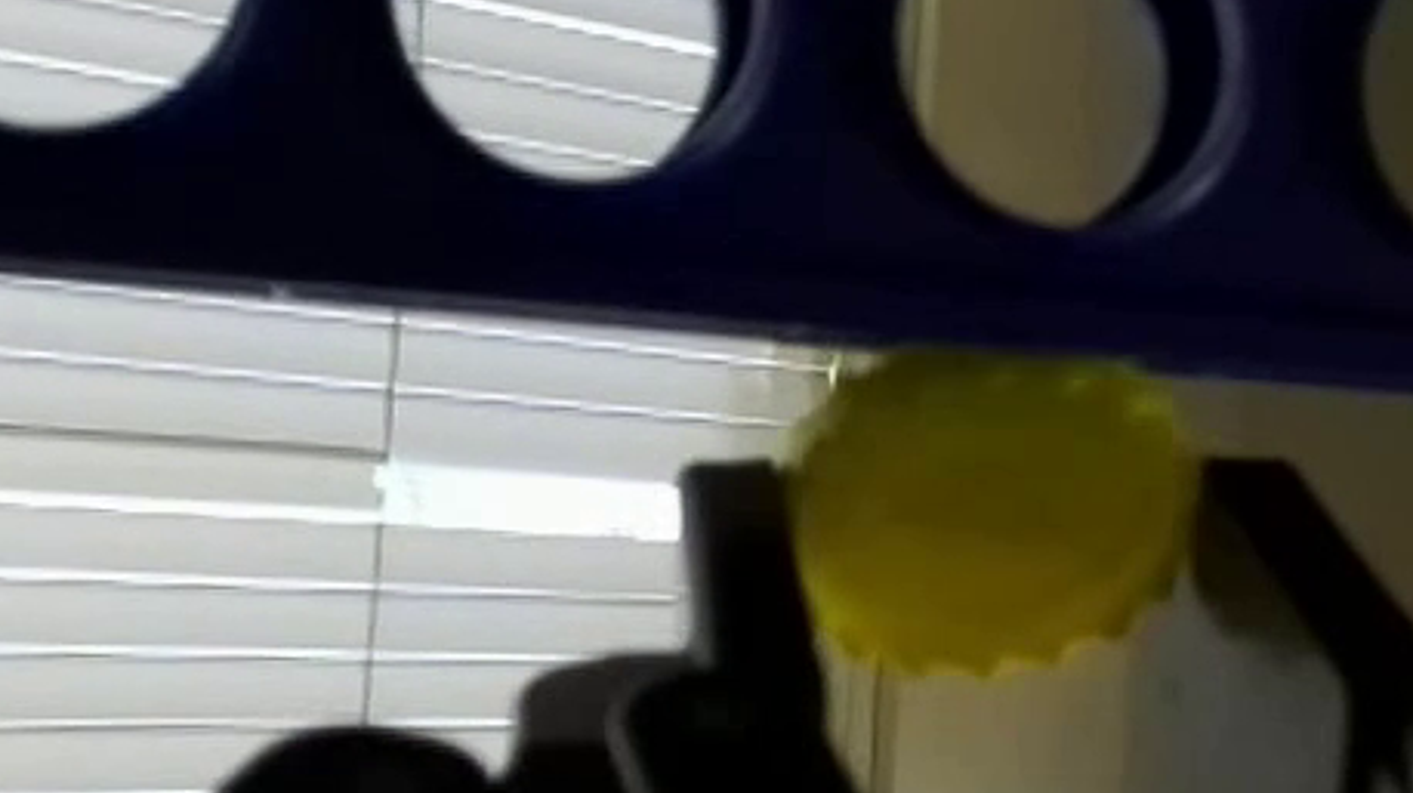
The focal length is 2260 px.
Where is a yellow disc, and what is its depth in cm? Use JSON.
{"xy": [988, 513], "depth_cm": 16.2}
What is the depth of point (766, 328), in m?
0.161
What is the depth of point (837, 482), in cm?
16.2
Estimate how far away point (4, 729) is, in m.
0.640
